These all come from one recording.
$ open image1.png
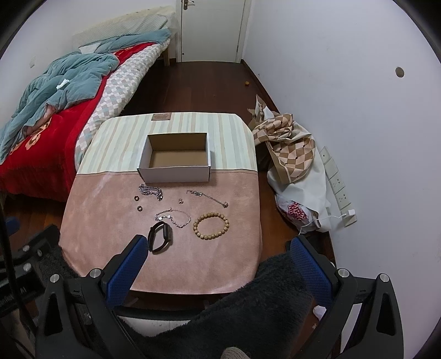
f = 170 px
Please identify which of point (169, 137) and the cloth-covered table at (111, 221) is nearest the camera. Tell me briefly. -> The cloth-covered table at (111, 221) is nearer.
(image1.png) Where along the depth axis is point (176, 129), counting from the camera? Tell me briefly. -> I'd estimate 56.2 centimeters.
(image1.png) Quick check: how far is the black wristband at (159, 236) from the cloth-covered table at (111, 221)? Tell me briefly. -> My estimate is 15.0 centimeters.
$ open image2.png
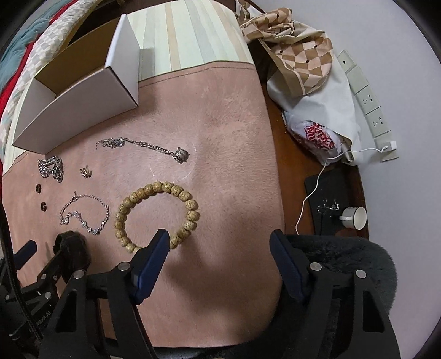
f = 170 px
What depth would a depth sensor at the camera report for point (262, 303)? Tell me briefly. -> About 14.6 centimeters from the camera.
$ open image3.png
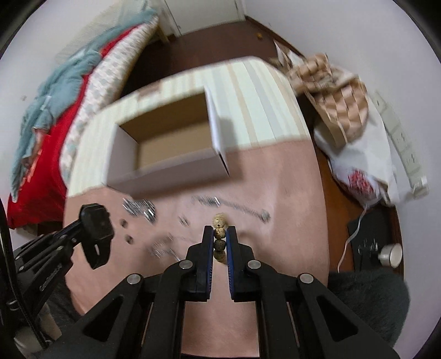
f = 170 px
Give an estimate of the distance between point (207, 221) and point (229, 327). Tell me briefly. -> Straight line: 16.3 centimeters.
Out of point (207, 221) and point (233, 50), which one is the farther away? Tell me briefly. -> It would be point (233, 50).
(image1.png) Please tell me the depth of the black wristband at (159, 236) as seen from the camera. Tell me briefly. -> That's 38.0 centimeters.
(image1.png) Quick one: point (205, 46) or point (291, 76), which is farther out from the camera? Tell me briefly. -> That's point (205, 46).
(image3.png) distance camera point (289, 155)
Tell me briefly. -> The depth is 24.2 centimeters.
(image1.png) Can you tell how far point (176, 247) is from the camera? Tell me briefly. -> 37.3 centimeters or so.
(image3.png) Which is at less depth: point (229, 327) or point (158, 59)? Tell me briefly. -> Looks like point (229, 327).
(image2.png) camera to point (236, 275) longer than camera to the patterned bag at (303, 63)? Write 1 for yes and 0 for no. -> 0
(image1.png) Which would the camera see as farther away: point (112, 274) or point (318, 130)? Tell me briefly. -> Point (318, 130) is more distant.
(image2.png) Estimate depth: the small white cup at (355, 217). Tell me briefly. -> 49.6 centimeters.
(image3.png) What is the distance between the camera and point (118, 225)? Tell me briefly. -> 27.0 centimeters or so.
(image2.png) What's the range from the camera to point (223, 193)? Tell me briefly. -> Point (223, 193) sits about 15.4 centimeters away.
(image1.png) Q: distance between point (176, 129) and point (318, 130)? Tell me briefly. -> I get 81.6 centimeters.
